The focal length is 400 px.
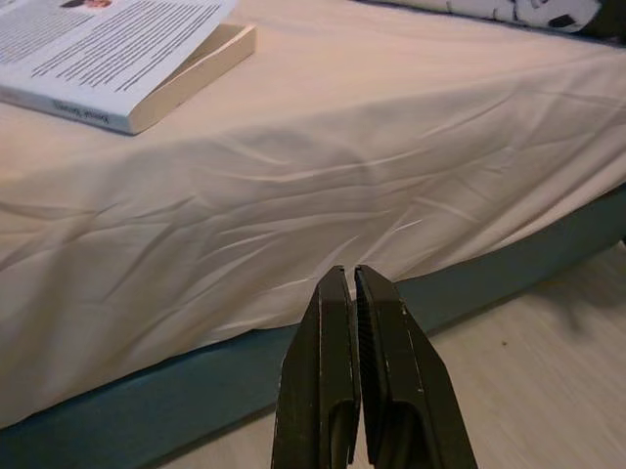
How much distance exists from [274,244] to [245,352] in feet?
0.483

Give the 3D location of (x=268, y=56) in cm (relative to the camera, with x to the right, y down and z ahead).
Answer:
(-3.7, -13.4, 30.4)

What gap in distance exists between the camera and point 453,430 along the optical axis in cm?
6.4

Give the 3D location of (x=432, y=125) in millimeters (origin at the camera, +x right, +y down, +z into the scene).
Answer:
(85, -76, 290)

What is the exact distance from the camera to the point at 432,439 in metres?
0.062

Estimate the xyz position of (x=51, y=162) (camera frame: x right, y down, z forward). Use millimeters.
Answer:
(-138, -35, 204)

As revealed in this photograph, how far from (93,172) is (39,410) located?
0.677 feet

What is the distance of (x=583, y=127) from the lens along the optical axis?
0.365 metres

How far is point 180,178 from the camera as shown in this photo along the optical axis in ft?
0.739

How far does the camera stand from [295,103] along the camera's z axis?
257 mm

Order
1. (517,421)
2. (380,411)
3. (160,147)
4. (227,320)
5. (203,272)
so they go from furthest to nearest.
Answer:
1. (517,421)
2. (227,320)
3. (203,272)
4. (160,147)
5. (380,411)

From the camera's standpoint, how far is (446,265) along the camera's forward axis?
1.356ft

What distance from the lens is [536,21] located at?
0.388m

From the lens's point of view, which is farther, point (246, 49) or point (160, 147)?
point (246, 49)

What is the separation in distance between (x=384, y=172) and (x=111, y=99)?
180mm

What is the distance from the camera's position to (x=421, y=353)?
7.7cm

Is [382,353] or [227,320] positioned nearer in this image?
[382,353]

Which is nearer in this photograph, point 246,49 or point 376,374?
point 376,374

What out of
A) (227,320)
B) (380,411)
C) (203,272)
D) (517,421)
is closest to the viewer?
(380,411)

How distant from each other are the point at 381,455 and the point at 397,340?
0.069 ft

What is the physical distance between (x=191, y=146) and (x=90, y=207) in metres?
0.063

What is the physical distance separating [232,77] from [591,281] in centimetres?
82.7

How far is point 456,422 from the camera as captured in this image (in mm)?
65
